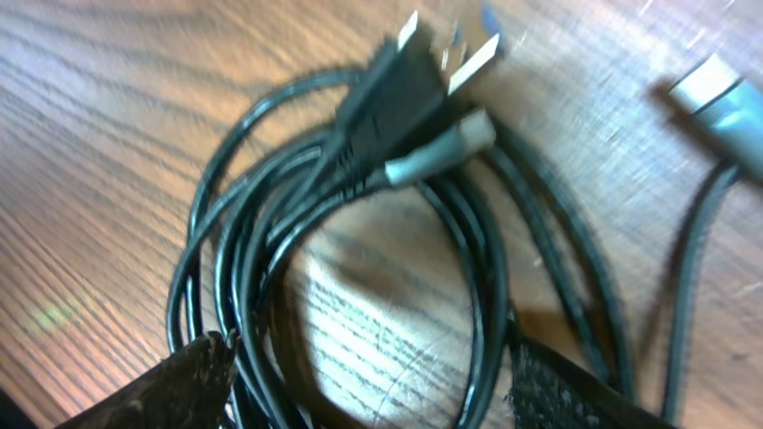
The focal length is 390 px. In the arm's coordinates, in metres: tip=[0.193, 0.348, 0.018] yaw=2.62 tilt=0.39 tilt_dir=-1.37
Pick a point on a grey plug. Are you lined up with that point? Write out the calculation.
Grey plug: pixel (713, 92)
Going straight down, the gripper lands at: (400, 313)
Gap right in the image: about 0.075 m
Gap up in the image: about 0.065 m
Image right, in the arm's axes = (cos(yaw), sin(yaw)) = (cos(2.62), sin(2.62)) = (-0.867, 0.498)
Image up, in the arm's axes = (-sin(yaw), cos(yaw)) = (-0.498, -0.867)
Move = gap right * image right + gap up * image up = 0.075 * (-0.867, 0.498) + 0.065 * (-0.498, -0.867) = (-0.097, -0.019) m
New position = tip + move = (0.193, 0.348) + (-0.097, -0.019) = (0.096, 0.329) m
Distance to move = sqrt((-0.097)^2 + (-0.019)^2) = 0.099 m
Lined up (within 0.02 m)? 0.099 >= 0.02, so no
